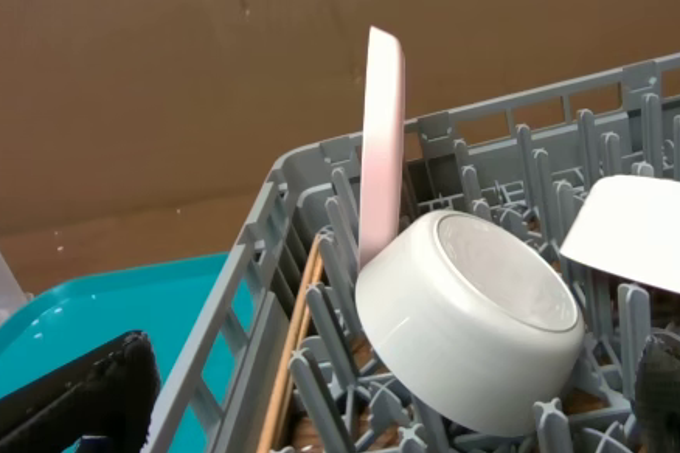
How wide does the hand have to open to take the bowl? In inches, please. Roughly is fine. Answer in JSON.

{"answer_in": 4}

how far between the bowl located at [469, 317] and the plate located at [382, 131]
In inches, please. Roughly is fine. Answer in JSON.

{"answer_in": 4}

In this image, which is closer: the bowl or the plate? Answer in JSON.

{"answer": "bowl"}

